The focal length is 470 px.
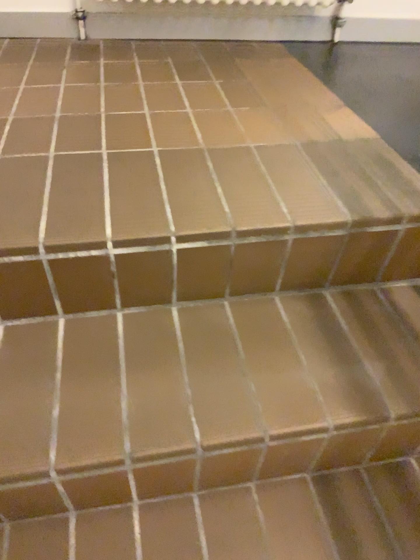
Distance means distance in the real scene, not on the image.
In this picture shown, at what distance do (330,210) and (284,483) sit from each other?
496mm

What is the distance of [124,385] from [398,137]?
0.82m

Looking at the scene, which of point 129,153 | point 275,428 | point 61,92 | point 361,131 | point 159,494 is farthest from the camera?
point 61,92

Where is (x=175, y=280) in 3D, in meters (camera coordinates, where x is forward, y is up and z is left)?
(0.86, -0.01, 0.06)

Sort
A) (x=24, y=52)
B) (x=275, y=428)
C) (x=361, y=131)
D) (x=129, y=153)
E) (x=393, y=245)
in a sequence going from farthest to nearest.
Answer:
(x=24, y=52) → (x=361, y=131) → (x=129, y=153) → (x=393, y=245) → (x=275, y=428)

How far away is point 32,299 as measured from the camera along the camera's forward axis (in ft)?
2.73

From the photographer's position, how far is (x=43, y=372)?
781mm

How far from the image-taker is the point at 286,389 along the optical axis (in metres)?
0.77

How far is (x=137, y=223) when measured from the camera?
0.79 m

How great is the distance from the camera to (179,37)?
1.63 meters

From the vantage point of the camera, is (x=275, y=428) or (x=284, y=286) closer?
(x=275, y=428)

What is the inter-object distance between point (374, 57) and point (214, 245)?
44.9 inches

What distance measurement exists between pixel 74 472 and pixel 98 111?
0.83 m

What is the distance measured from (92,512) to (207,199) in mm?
576

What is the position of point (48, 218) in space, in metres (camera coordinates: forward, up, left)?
(0.79, 0.09, 0.27)

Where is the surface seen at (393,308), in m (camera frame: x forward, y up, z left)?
(0.92, -0.07, -0.36)

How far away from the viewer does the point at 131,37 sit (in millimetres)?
1613

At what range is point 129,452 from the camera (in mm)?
688

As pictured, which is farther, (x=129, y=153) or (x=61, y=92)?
(x=61, y=92)

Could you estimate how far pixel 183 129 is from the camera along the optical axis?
108 centimetres

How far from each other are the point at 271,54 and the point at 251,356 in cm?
112

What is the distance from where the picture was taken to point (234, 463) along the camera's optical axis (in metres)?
0.77

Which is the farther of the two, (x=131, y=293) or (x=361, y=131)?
(x=361, y=131)
